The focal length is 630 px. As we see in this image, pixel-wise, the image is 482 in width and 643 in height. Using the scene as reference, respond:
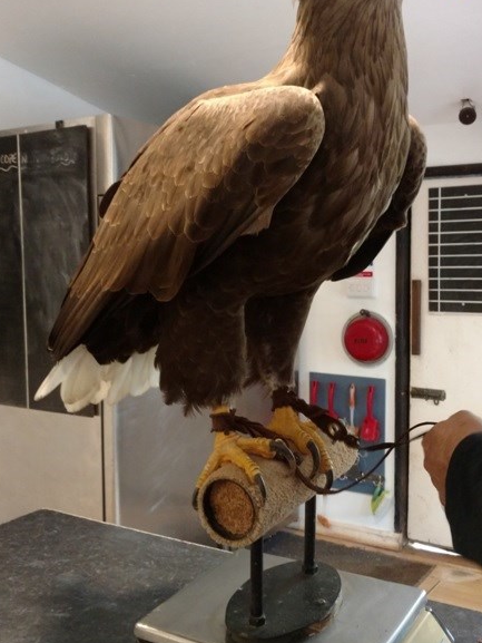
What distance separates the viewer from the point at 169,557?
4.65ft

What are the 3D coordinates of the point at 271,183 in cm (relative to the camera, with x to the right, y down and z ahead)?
(4, -18, 81)

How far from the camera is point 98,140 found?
81.2 inches

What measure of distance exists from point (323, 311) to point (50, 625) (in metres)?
1.92

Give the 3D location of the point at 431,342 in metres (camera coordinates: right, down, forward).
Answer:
(0.81, 0.09, 2.62)

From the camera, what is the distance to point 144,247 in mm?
957

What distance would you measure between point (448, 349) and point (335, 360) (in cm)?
49

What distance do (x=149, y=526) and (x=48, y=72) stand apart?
1.75 meters

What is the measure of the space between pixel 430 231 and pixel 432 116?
17.9 inches

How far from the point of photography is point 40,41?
2.21 metres

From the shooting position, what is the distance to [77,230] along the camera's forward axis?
2122 millimetres

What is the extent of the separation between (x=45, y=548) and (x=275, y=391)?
735 mm

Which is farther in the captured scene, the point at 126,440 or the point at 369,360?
the point at 369,360

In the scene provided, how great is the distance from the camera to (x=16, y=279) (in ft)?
7.49

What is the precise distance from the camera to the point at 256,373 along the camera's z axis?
116cm

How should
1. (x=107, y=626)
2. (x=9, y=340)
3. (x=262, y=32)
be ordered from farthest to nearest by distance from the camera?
(x=9, y=340) > (x=262, y=32) > (x=107, y=626)

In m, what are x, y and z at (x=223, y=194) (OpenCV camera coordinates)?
(-0.02, -0.17, 0.84)

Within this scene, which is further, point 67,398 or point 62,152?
point 62,152

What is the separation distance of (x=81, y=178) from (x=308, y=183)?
1.40 meters

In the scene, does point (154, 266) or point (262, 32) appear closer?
point (154, 266)

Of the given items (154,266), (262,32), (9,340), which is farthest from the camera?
(9,340)

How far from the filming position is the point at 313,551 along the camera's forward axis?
1.03 metres

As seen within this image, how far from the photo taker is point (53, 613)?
1.19 meters
